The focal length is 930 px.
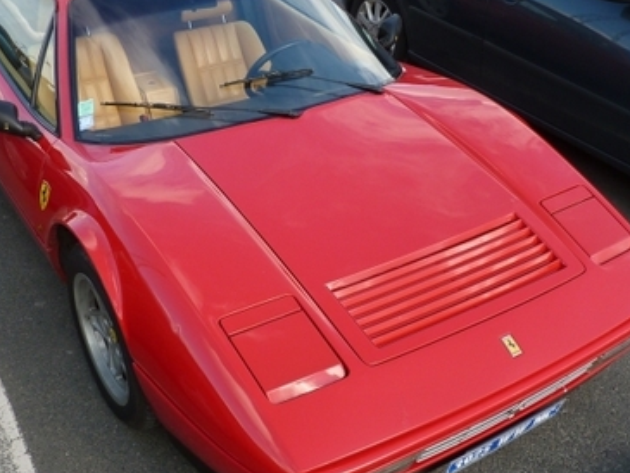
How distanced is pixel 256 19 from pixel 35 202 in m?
1.20

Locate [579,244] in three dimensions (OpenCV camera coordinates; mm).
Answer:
(931, 27, 3284)

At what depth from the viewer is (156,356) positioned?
9.47 ft

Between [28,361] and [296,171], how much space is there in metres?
1.41

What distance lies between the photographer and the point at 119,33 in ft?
12.1

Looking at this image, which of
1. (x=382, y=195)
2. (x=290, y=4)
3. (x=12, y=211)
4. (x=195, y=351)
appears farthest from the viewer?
(x=12, y=211)

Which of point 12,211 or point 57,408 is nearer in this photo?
point 57,408

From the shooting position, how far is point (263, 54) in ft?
12.7

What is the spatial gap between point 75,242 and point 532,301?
166cm

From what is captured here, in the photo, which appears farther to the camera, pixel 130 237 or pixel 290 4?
pixel 290 4

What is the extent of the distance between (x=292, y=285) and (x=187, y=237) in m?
0.40

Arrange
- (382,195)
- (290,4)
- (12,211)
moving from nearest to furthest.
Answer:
(382,195)
(290,4)
(12,211)

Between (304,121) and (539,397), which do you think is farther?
(304,121)

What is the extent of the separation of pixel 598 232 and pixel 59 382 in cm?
215

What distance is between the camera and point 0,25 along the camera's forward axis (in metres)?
4.31

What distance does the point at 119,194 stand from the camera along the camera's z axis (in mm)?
3239

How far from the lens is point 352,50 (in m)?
4.07

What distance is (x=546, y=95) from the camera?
16.5 feet

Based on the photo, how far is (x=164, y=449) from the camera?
339 centimetres

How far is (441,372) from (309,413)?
0.42 m

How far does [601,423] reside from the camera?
3552mm

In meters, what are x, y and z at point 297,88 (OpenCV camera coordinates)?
(-0.07, -0.60, 3.78)

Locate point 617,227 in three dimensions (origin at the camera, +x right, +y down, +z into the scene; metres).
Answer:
(1.11, -0.04, 3.41)
